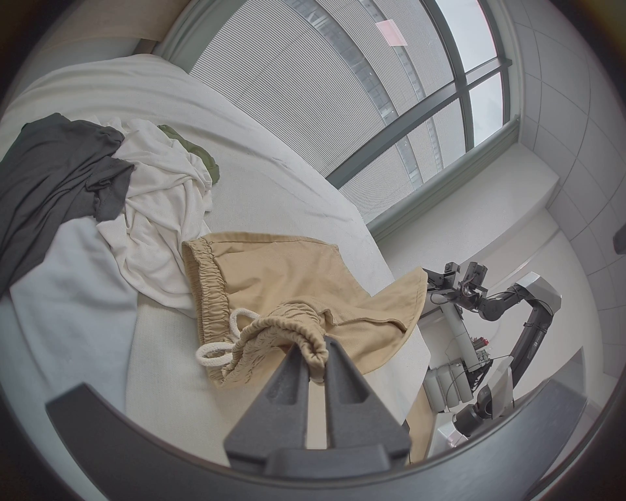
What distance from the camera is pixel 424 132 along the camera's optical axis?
1131 mm

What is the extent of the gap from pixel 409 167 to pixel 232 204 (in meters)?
1.722

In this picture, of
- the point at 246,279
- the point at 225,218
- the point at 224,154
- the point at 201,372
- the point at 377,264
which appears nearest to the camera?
the point at 201,372

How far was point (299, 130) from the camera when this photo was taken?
1.047 metres

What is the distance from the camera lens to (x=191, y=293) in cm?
16.5

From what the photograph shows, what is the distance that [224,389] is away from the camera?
0.132 meters

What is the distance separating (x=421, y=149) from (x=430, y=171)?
0.328m

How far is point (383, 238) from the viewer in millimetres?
2047

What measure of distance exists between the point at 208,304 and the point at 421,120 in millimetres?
1704

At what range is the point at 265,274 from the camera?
0.782ft

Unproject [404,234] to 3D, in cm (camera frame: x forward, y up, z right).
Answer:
(193.9, 21.0, 114.3)

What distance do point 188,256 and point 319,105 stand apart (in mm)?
1280

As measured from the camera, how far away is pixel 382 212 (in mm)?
1823

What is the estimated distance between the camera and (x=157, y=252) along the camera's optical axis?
13.7cm

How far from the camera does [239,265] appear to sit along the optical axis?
0.692 feet

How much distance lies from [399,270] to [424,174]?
3.695 ft

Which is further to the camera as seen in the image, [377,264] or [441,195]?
[441,195]

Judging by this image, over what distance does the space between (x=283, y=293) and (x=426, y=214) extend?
2175mm

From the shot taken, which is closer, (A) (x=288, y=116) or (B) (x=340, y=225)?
(B) (x=340, y=225)

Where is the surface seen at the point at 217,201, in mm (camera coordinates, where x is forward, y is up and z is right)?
(275, 90, -173)

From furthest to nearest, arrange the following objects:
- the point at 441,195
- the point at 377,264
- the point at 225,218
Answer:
the point at 441,195 → the point at 377,264 → the point at 225,218

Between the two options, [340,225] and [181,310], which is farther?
[340,225]

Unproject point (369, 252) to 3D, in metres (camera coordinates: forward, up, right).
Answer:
(0.947, -0.006, 0.331)
